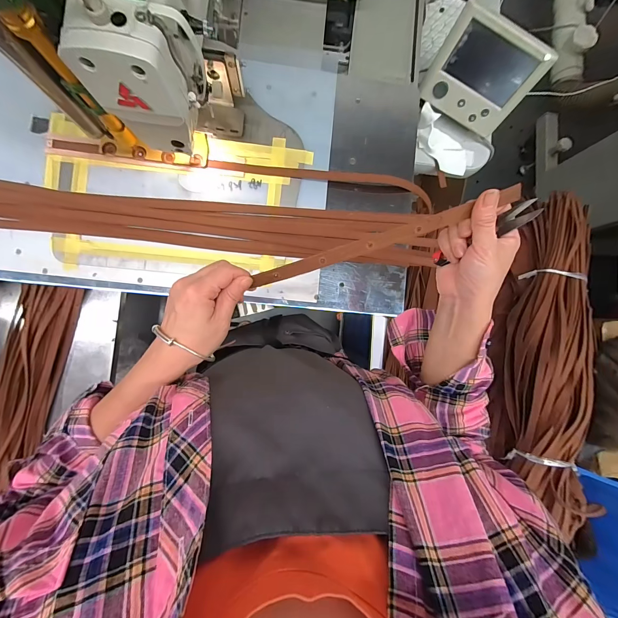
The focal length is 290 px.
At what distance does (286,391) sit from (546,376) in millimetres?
789

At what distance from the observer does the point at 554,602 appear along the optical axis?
168mm

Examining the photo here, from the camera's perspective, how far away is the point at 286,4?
57.1 cm

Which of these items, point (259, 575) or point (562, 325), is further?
point (562, 325)

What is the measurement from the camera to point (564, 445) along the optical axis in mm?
742

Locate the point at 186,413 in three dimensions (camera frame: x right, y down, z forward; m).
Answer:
(-0.095, 0.082, 0.228)

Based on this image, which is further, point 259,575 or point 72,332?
point 72,332

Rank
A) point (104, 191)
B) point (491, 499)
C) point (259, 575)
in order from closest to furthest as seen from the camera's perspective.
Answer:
1. point (259, 575)
2. point (491, 499)
3. point (104, 191)

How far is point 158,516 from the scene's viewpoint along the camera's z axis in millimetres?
169

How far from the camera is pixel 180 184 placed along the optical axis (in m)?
0.54

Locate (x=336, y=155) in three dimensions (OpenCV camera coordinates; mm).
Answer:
(53, -294, 564)

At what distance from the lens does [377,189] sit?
57.0 cm

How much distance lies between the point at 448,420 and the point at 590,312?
71.9cm

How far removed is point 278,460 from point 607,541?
195.4cm

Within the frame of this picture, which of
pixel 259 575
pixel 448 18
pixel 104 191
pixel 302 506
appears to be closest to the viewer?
pixel 259 575

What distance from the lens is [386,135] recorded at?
0.57 meters

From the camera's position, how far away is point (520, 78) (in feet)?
1.93

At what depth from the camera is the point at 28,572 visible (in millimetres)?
145

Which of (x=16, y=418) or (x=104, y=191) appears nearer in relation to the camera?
(x=104, y=191)

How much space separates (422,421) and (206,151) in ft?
1.83

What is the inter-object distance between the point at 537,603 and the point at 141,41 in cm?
52.5

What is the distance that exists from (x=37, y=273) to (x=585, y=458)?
141.5 centimetres

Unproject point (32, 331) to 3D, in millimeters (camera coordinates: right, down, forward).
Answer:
(-686, 57, 728)
